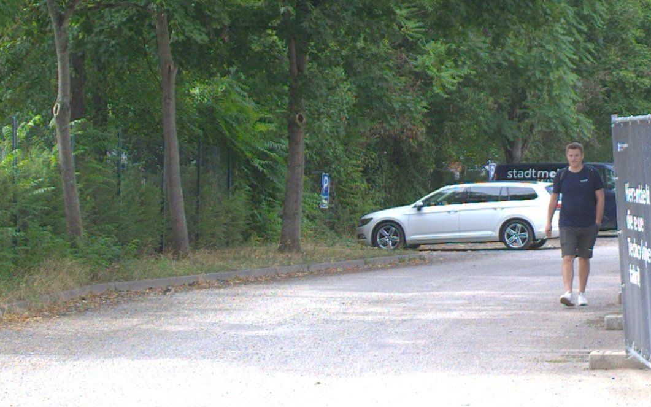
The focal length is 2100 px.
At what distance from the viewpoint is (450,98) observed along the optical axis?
5144 cm

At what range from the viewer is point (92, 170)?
87.5ft

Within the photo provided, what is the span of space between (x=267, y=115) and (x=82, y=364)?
24095 mm

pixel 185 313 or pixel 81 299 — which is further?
pixel 81 299

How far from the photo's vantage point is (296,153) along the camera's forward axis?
42.1 m

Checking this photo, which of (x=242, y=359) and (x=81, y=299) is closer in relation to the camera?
(x=242, y=359)

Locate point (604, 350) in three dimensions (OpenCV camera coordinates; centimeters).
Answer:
(243, 127, 1825)

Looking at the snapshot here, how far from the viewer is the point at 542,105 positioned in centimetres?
5747

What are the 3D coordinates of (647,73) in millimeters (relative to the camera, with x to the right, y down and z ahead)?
(10149, -4080, 66265)

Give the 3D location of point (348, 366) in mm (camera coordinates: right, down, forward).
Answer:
(190, 1339, 17311)

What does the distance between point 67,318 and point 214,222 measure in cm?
1483

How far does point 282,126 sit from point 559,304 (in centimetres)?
1798

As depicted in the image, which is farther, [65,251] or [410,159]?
[410,159]

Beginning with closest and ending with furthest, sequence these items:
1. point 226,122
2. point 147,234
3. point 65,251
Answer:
1. point 65,251
2. point 147,234
3. point 226,122

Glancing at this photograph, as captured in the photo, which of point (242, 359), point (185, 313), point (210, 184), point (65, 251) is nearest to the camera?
point (242, 359)

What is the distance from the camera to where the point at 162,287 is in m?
26.8

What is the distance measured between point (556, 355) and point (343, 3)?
17.5 m

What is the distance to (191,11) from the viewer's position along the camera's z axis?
97.4 feet

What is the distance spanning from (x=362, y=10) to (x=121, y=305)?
33.2 feet

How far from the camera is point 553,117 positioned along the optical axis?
176 feet

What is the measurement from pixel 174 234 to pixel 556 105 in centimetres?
2262

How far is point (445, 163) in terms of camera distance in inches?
2065

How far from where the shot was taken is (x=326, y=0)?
3117cm
